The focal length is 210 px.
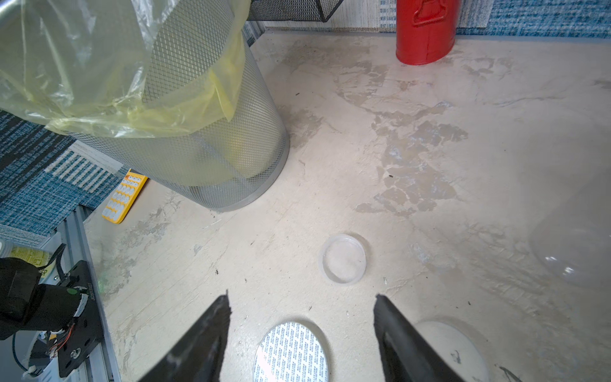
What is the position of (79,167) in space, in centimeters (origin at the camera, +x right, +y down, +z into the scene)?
(-58.2, -5.1, 55.9)

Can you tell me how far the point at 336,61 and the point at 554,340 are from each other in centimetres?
48.9

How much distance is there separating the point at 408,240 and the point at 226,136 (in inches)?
9.62

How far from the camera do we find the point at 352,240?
270 millimetres

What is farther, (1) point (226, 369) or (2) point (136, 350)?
(2) point (136, 350)

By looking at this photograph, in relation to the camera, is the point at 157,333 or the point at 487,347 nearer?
the point at 487,347

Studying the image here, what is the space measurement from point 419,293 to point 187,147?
290 mm

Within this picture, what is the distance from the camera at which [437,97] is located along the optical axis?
32.5 cm

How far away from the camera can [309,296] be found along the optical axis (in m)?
0.259

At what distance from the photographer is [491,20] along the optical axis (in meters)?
0.358

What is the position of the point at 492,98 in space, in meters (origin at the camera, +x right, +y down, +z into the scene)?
(0.260, -0.115, 0.293)

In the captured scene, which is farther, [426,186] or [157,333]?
[157,333]

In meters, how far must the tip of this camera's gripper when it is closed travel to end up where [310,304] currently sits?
0.176

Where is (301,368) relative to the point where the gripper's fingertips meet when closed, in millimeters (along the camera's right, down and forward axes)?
(-1, 123, 127)

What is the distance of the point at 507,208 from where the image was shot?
0.747ft

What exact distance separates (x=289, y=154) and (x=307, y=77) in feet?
0.647

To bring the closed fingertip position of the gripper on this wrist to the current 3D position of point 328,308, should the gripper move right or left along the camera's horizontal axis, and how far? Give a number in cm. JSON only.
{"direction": "right", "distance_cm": 3.0}

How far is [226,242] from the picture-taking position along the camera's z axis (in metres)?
0.342

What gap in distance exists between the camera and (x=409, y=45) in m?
0.356

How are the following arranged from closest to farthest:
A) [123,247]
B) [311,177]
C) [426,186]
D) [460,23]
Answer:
[426,186] → [311,177] → [460,23] → [123,247]

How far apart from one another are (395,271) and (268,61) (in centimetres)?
56.3

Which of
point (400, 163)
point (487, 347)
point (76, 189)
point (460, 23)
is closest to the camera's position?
point (487, 347)

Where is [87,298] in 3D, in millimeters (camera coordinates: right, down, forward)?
(-386, 183, 385)

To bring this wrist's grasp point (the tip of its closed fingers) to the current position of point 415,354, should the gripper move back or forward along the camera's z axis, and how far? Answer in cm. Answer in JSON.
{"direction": "back", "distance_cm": 3.1}

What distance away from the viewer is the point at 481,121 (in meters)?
0.284

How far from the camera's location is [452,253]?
8.93 inches

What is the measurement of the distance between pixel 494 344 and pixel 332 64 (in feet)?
1.584
